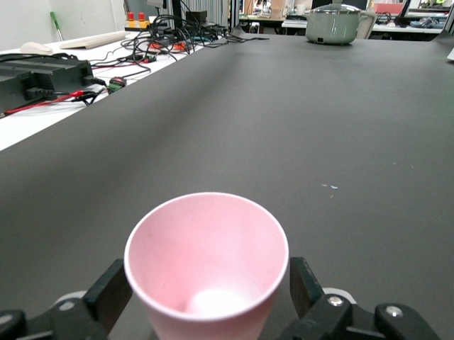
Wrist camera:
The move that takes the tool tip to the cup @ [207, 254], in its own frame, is 0.1 inches to the left, 0.4 inches up and 0.3 inches forward.
